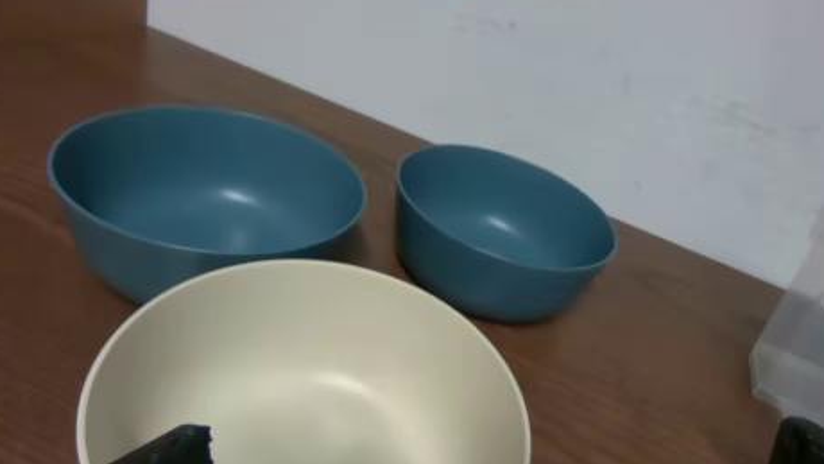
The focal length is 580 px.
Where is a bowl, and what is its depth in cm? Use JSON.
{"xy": [199, 189], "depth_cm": 40.1}
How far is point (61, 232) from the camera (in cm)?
34.9
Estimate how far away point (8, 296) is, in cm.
29.7
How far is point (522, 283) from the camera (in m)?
0.36
